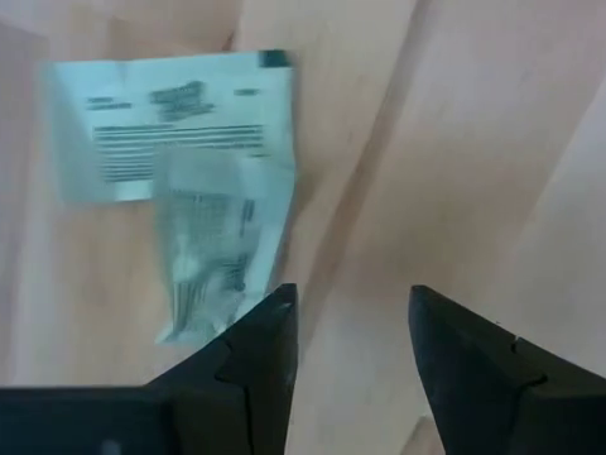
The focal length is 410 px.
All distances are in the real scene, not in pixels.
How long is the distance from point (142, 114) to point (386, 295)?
82mm

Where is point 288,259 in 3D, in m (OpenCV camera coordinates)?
(-0.004, 0.009, 0.116)

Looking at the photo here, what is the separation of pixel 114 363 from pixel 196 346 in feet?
0.091

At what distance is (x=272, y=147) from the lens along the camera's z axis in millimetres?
105

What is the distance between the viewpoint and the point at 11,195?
4.47 inches

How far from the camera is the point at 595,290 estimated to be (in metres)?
0.114

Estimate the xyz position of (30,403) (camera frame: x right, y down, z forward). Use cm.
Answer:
(-2.3, 1.5, 3.5)

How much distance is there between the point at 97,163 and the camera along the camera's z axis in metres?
0.109

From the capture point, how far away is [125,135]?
0.347ft

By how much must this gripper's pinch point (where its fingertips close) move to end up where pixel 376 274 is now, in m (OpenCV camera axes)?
(0.007, -0.007, 0.007)

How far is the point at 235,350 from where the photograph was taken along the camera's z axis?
0.227ft

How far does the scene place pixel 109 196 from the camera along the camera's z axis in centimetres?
11.2

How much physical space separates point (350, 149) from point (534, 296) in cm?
6.9

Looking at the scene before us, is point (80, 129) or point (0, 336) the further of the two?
point (0, 336)

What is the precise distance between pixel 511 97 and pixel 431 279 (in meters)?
0.052

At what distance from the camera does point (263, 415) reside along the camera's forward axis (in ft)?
0.218

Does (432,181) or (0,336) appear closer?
(432,181)

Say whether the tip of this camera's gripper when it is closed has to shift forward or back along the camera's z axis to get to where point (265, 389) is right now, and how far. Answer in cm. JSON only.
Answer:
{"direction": "back", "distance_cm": 4.1}

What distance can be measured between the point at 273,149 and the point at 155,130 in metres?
0.030

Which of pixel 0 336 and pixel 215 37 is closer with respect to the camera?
pixel 215 37

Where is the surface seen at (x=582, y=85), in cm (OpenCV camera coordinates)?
(6.9, -3.5, 9.7)

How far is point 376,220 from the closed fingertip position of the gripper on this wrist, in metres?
0.023

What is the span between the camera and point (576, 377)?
0.059 m

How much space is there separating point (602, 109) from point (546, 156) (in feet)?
0.055

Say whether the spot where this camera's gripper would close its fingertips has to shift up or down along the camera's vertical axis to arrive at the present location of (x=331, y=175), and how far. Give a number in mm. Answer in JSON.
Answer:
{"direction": "up", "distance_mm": 34}
